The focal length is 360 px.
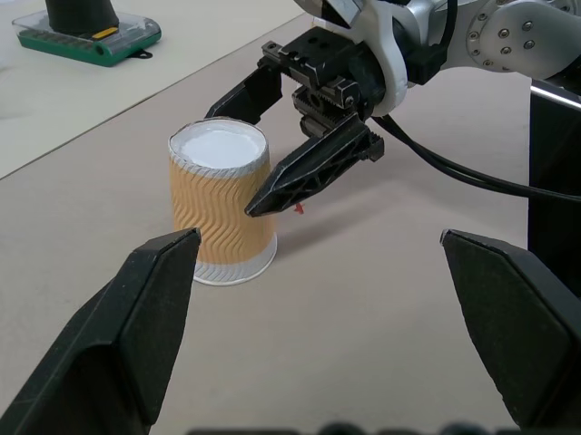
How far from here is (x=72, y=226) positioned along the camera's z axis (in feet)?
0.810

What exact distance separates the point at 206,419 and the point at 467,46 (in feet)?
0.897

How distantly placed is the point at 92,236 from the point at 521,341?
0.818 feet

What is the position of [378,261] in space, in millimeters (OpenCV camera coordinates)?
(60, 29, 246)

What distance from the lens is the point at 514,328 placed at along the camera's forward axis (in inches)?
2.83

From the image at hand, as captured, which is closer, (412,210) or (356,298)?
(356,298)

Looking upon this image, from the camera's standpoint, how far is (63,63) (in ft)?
1.391

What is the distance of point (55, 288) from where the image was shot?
21.2 centimetres

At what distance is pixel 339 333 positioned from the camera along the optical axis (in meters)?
0.206

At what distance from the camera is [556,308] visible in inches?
2.45

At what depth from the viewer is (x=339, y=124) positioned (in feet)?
0.638

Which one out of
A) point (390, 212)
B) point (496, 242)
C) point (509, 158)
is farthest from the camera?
point (509, 158)

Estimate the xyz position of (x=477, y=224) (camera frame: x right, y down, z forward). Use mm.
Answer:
(146, 4, 277)

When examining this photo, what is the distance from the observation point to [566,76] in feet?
0.773

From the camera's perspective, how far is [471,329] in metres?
0.088

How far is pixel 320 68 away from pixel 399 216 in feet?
0.448

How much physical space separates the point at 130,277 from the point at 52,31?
499 millimetres

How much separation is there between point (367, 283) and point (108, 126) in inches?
10.94

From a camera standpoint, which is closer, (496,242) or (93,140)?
(496,242)

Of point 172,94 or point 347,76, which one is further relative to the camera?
point 172,94

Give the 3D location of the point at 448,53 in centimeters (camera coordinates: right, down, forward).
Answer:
(10.7, -11.2, 23.8)

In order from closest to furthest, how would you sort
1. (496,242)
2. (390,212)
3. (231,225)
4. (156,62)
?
(496,242)
(231,225)
(390,212)
(156,62)

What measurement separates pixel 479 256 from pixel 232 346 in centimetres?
14.8
